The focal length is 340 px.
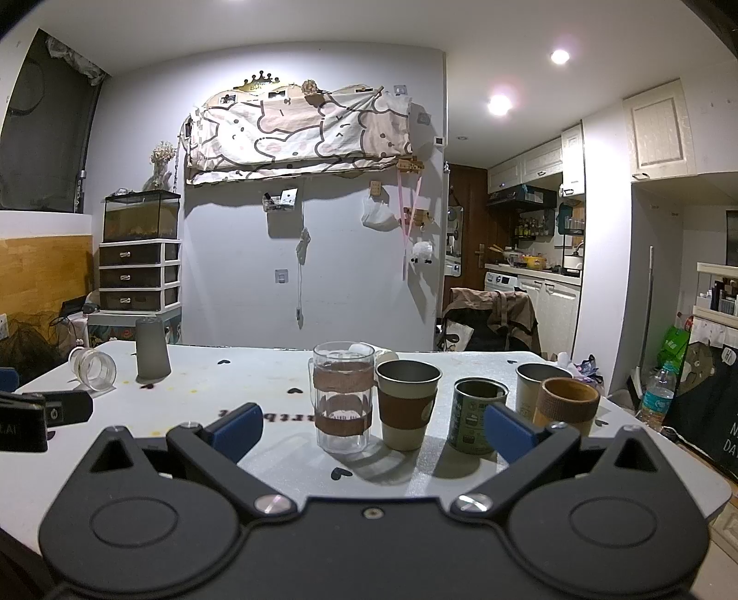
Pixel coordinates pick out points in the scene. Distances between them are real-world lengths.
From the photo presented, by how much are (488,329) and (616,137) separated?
4.484 feet

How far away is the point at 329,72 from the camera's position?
121.2 cm

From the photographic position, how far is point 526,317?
4.715ft

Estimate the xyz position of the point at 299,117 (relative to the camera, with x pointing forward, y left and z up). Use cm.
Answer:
(122.0, 32.1, 84.7)

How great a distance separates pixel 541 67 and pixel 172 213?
1.87 m

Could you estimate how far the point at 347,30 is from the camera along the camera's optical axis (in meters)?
1.11

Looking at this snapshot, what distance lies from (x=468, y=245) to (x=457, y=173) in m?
0.80

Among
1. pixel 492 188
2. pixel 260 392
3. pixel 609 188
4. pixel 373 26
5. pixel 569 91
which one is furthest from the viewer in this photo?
pixel 492 188

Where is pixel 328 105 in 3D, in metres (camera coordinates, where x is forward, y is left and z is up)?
(1.224, 0.201, 0.899)

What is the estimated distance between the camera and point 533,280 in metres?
2.52

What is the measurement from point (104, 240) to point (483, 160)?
3.25 meters

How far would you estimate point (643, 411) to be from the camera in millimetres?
1289

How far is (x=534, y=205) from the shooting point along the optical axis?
2.89 meters

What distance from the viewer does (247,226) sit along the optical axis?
132.2cm

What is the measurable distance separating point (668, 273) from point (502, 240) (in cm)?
220.7

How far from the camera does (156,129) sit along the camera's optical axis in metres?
1.17

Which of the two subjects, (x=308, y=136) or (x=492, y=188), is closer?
(x=308, y=136)

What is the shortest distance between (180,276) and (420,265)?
41.50 inches

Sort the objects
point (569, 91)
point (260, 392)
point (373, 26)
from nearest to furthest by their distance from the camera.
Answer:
point (260, 392) < point (373, 26) < point (569, 91)

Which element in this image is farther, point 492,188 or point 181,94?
point 492,188

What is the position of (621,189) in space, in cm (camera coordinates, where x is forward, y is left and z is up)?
(141.9, -134.0, 71.9)

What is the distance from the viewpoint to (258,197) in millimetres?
1299

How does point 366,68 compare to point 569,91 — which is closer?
point 366,68
